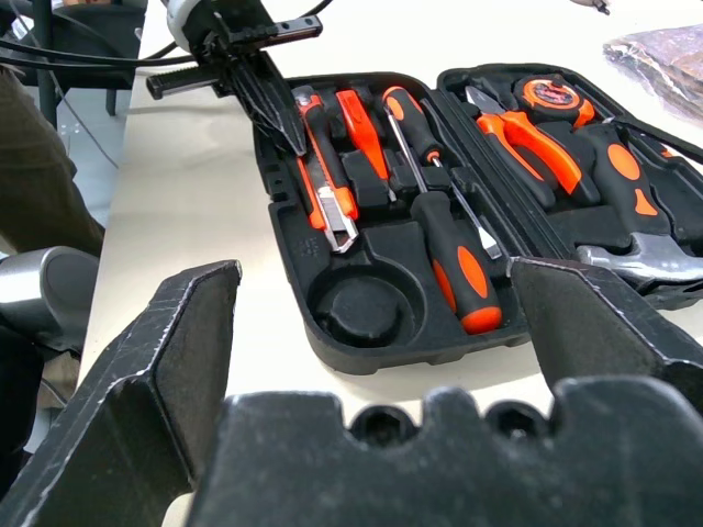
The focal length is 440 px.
[request] Give me the depth of the spot at (653, 166).
Options: 29.7 centimetres | 17.6 centimetres
[reply] 29.7 centimetres
[request] Give me the depth of the spot at (449, 88).
Options: 35.8 centimetres | 25.1 centimetres | 51.0 centimetres
[reply] 35.8 centimetres
[request] Give me the depth of the spot at (374, 365).
Options: 5.4 centimetres | 19.6 centimetres | 10.3 centimetres | 37.4 centimetres
[reply] 19.6 centimetres
[request] Give me the depth of the spot at (656, 81).
Options: 20.2 centimetres | 14.3 centimetres | 28.5 centimetres | 40.2 centimetres
[reply] 40.2 centimetres
[request] Give me the depth of the spot at (291, 318).
Options: 79.3 centimetres | 23.1 centimetres | 12.4 centimetres | 42.8 centimetres
[reply] 23.1 centimetres
[request] Give me the depth of the spot at (439, 134).
Options: 67.9 centimetres | 30.8 centimetres | 45.7 centimetres
[reply] 30.8 centimetres
